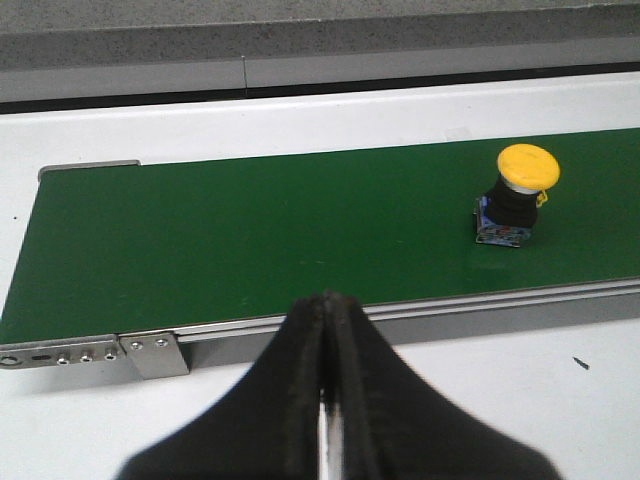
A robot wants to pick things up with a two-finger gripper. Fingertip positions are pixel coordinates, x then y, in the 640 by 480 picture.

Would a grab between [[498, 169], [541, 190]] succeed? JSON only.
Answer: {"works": false, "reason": "finger_hits_object"}

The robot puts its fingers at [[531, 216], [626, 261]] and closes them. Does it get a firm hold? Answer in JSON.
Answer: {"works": false, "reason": "finger_hits_object"}

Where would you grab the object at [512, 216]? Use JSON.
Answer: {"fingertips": [[473, 175], [559, 210]]}

